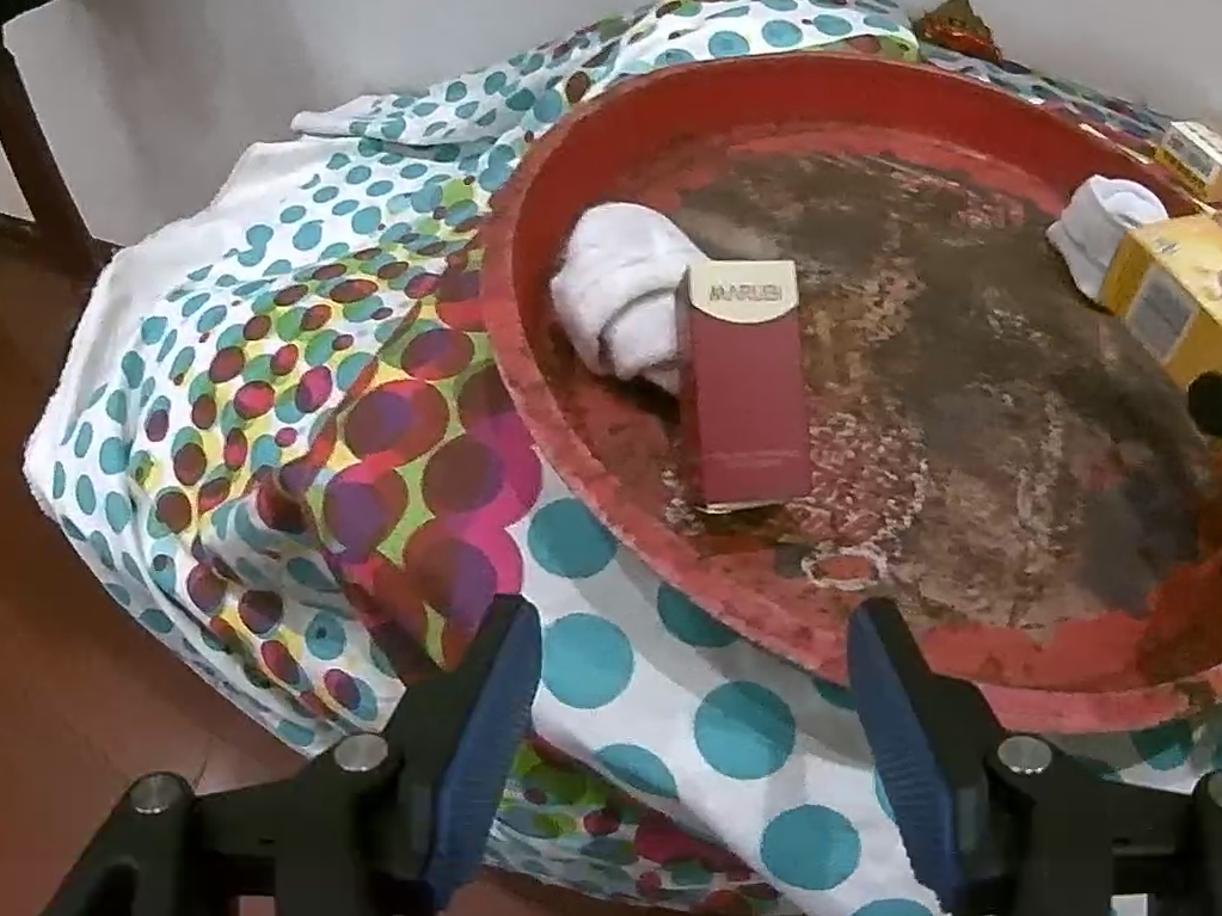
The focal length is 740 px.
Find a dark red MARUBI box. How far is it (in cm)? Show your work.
Position in the image: (740, 340)
Endpoints: (736, 260), (749, 507)
Span in the image = √((749 - 736)² + (507 - 260)²) = 247 px
Real span ≈ 6.1 cm
Distance from the camera = focal length × real span / span in the image = 740 × 6.1 / 247 = 18.3 cm
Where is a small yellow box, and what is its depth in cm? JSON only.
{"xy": [1191, 293], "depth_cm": 17.7}
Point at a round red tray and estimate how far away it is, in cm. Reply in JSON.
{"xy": [1018, 475], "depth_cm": 21.7}
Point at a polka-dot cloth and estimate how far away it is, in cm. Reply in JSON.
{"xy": [355, 422], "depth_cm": 21.2}
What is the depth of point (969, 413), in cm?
23.2
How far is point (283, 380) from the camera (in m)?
0.347
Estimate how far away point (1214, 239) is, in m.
0.195
